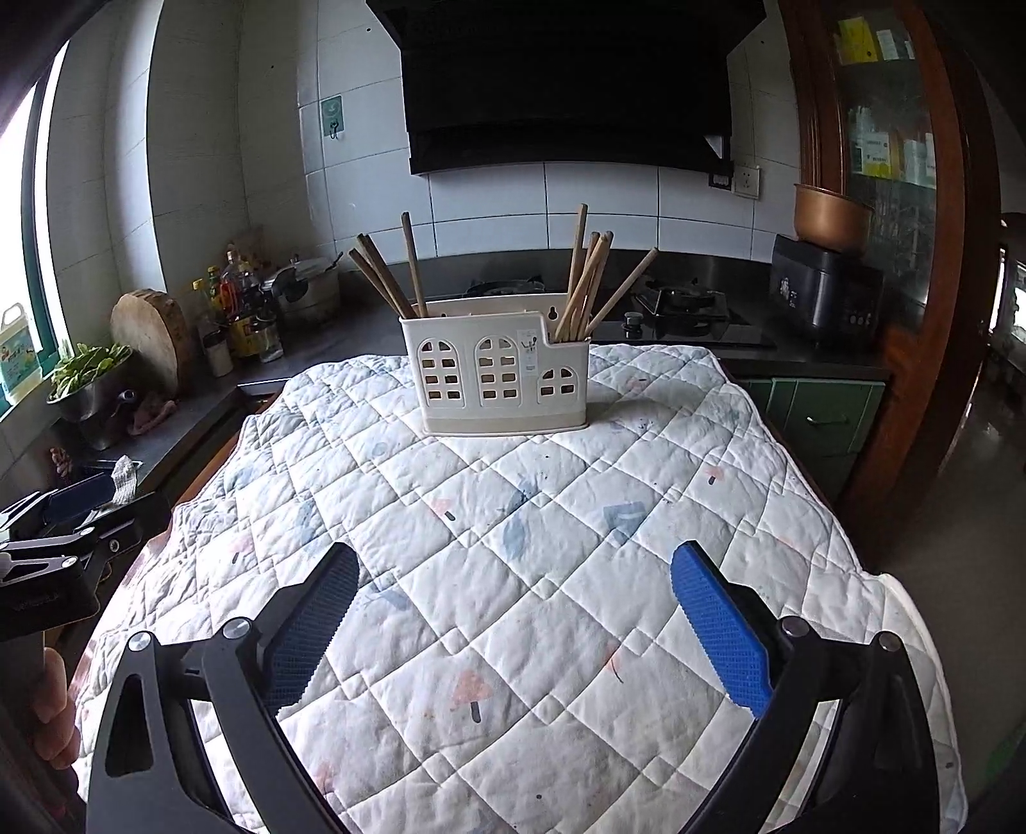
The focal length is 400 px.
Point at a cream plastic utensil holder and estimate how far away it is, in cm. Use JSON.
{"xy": [489, 372], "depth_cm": 41.0}
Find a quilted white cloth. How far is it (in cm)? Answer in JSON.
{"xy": [514, 670], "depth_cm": 22.7}
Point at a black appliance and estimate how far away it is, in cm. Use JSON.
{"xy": [828, 294], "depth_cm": 63.2}
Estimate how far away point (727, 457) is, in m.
0.387
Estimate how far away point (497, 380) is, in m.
0.416
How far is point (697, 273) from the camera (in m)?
1.038
